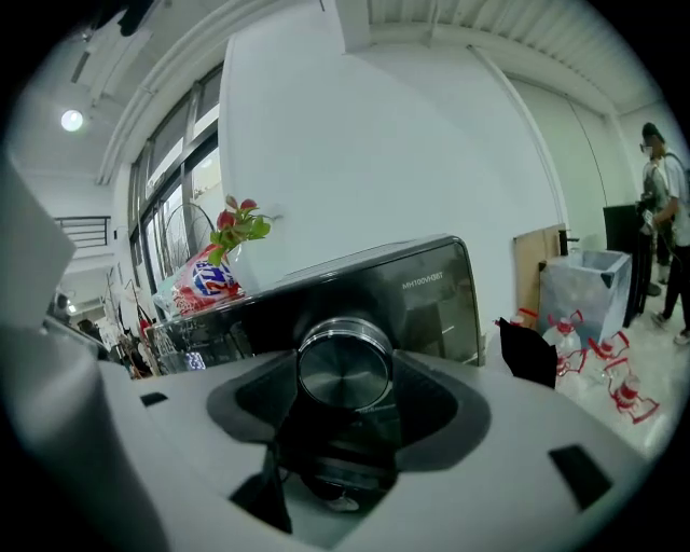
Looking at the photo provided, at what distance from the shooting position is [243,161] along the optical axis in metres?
0.890

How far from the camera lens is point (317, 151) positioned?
0.804 m

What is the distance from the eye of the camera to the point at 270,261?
0.228 m

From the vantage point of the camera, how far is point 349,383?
90 millimetres

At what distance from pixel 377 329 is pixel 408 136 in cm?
105.4

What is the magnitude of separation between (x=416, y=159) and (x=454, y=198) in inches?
11.54

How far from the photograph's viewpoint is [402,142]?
2.365 ft

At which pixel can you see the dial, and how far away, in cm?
(345,368), 9.0 cm

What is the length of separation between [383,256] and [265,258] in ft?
0.597

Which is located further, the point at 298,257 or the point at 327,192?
the point at 298,257

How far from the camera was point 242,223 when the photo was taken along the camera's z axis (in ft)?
0.689

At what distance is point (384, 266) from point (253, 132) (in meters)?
1.402

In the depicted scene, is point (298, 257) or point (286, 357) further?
point (298, 257)

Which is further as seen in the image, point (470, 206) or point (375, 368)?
point (470, 206)

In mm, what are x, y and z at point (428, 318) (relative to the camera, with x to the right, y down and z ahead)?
(58, 31, 102)

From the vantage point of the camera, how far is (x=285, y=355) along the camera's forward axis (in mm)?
82

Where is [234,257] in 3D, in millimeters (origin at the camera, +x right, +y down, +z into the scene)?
(-159, -24, 211)

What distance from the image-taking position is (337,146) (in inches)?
30.75
